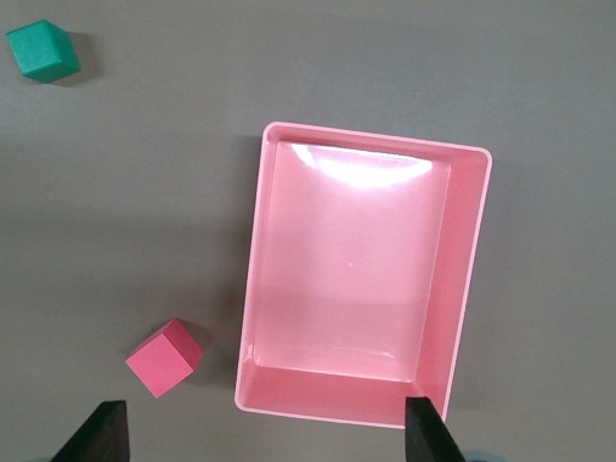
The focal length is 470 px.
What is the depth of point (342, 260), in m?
0.603
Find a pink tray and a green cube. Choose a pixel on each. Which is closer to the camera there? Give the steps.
Pink tray: at (366, 230), depth ≈ 59.7 cm
Green cube: at (43, 48), depth ≈ 52.0 cm
Comparison: 52.0 < 59.7
Answer: green cube
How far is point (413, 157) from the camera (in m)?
0.578
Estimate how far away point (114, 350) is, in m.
0.624
